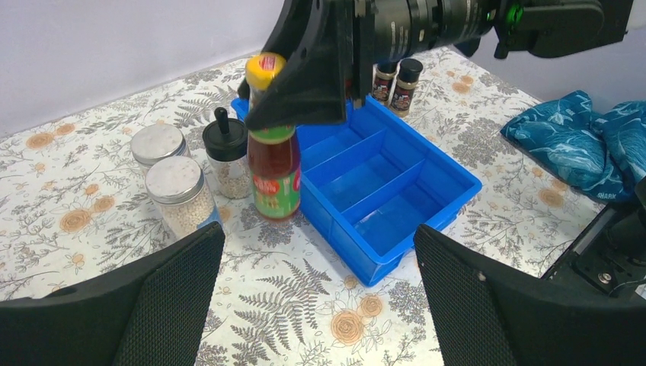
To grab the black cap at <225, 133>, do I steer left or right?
Left
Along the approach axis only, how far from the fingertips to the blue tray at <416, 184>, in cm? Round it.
About 26 cm
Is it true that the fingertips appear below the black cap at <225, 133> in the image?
Yes
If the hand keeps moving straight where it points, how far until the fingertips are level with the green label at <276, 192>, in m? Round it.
About 0.13 m
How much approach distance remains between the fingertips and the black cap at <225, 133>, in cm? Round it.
About 25 cm
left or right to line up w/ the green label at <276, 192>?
Left
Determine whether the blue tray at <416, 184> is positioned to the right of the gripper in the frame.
Yes
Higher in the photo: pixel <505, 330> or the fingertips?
The fingertips
